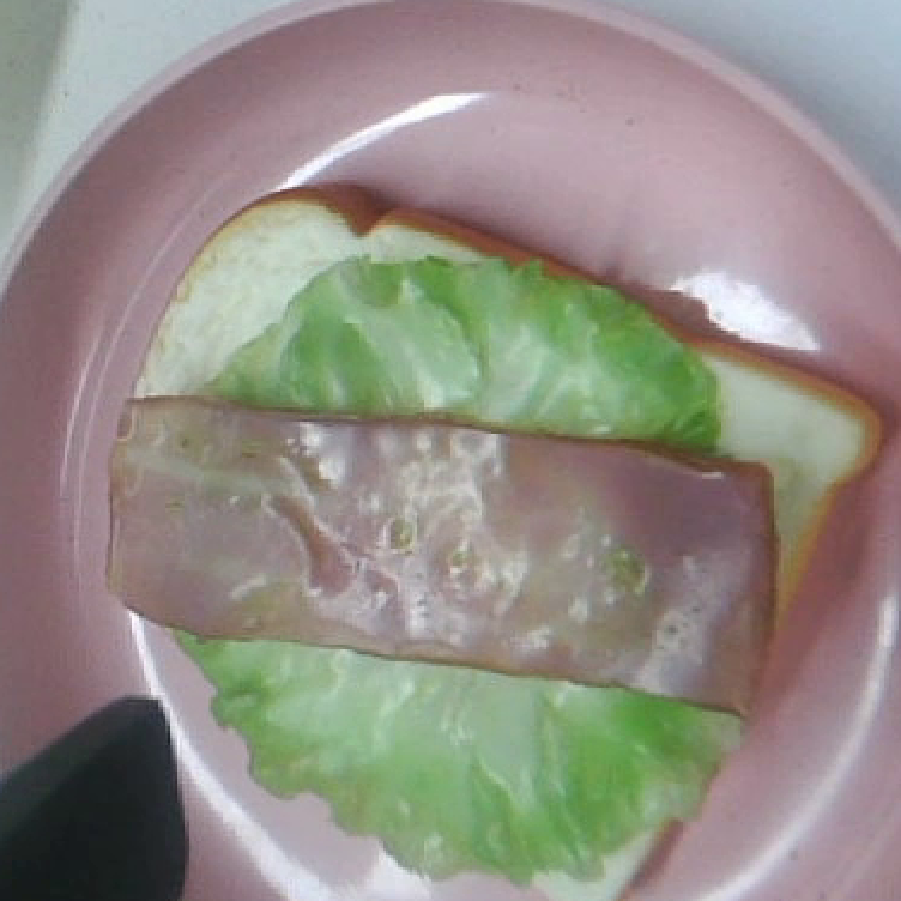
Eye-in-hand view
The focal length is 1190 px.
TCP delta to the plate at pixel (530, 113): left: 8 mm, up: 52 mm and forward: 129 mm
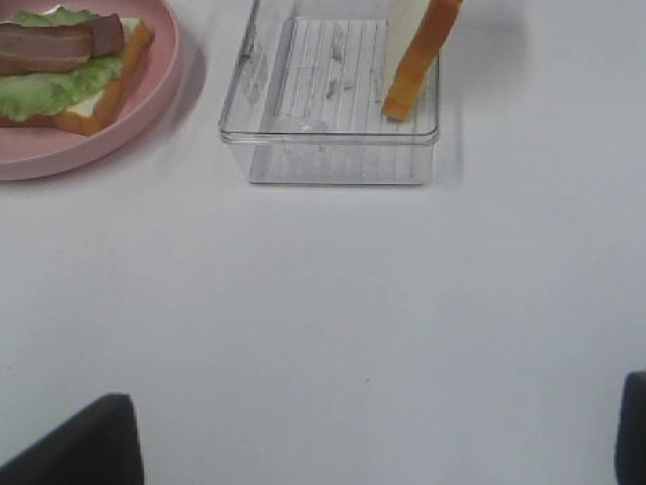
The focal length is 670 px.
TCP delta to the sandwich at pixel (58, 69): left: 199 mm, up: 27 mm and forward: 373 mm
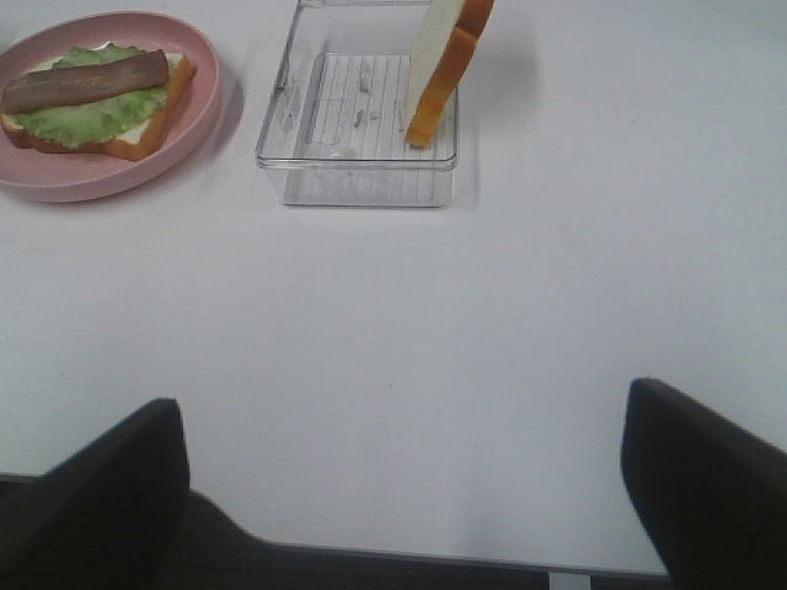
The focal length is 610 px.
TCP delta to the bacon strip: left: 223 mm, up: 38 mm and forward: 380 mm
